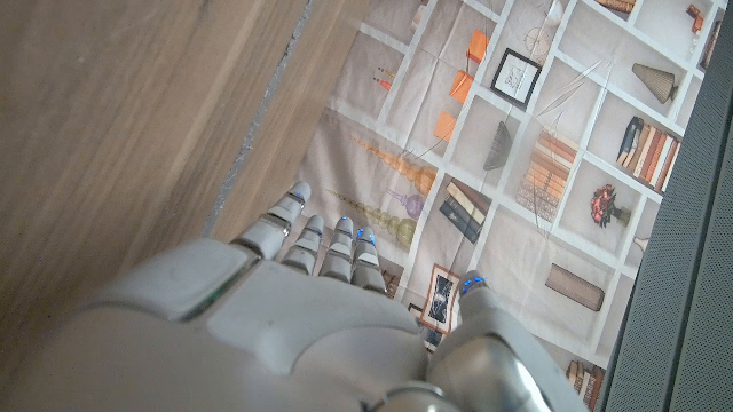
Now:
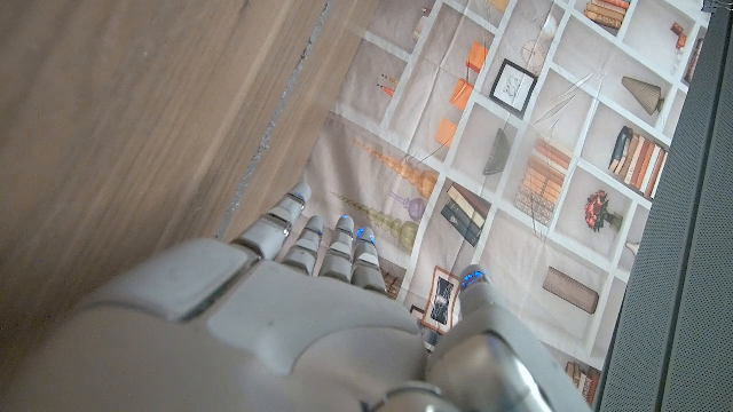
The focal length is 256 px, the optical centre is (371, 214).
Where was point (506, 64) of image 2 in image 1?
[509, 54]
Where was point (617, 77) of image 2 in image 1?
[628, 64]
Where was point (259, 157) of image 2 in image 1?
[243, 158]
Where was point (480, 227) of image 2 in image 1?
[480, 223]
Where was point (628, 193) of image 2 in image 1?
[637, 187]
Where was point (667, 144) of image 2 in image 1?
[680, 135]
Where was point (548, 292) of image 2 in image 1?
[551, 289]
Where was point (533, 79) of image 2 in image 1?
[536, 69]
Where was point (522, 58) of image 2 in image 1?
[526, 47]
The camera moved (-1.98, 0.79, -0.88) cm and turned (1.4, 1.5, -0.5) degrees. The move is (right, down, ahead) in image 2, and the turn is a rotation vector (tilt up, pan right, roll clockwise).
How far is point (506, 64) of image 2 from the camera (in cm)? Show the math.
In image 1: (509, 54)
Lens distortion: small, but non-square pixels can throw off triangulation
Depth by eye ≈ 59.8 cm
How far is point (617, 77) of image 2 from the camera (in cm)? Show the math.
In image 1: (628, 64)
Lens distortion: small, but non-square pixels can throw off triangulation
Depth by eye ≈ 64.2 cm
